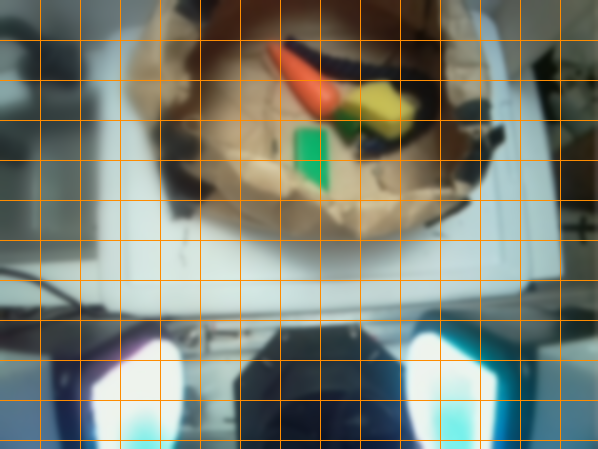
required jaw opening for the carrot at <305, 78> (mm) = 26
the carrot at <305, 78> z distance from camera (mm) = 282
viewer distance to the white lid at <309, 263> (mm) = 290
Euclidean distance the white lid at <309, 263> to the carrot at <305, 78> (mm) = 172
